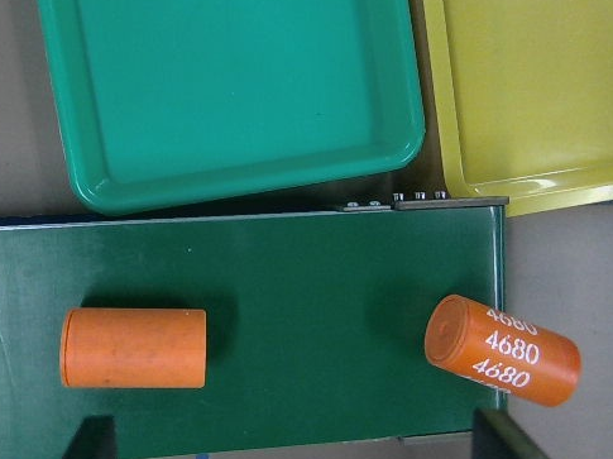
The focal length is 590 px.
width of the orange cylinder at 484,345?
4.4 centimeters
